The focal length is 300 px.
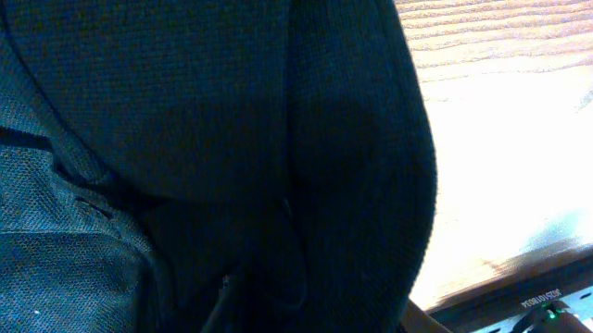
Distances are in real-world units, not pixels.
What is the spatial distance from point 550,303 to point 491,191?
0.160 meters

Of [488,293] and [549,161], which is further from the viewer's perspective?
[488,293]

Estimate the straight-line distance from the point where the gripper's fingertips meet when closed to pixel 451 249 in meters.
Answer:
0.204

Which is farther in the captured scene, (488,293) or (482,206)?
(488,293)

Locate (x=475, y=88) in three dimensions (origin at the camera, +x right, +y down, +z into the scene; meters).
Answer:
(0.106, -0.047, 0.179)

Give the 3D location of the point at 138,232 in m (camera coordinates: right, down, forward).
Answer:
(-0.074, 0.030, 0.138)

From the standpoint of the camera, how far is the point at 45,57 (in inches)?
3.93

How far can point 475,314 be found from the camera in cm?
28.7

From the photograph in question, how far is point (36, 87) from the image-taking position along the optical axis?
10.4 centimetres

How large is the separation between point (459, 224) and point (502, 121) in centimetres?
8.5

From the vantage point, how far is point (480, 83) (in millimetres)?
178

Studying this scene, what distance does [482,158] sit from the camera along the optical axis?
209 millimetres

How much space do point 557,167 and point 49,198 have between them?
0.333 metres

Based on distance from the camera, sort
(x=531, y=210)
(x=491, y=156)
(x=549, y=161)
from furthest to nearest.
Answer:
(x=531, y=210) → (x=549, y=161) → (x=491, y=156)

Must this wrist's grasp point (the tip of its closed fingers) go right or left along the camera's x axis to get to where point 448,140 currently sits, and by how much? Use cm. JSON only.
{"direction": "right", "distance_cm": 9.7}

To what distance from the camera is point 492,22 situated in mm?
161

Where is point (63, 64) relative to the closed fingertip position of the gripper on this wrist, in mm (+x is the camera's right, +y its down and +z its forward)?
(-79, -69, 6)

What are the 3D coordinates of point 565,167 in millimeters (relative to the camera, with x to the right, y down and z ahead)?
(217, 1, 242)

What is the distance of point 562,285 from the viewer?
0.985 ft

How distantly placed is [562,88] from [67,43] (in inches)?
10.73

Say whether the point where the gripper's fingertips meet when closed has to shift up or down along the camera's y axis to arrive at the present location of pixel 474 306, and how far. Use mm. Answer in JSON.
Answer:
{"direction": "down", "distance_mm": 104}

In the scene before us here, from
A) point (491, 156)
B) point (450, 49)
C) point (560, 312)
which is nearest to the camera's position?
point (450, 49)

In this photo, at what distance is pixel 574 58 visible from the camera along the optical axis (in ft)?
0.622

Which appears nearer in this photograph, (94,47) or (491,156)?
(94,47)

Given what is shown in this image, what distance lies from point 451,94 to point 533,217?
170 millimetres

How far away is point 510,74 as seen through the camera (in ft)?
0.593
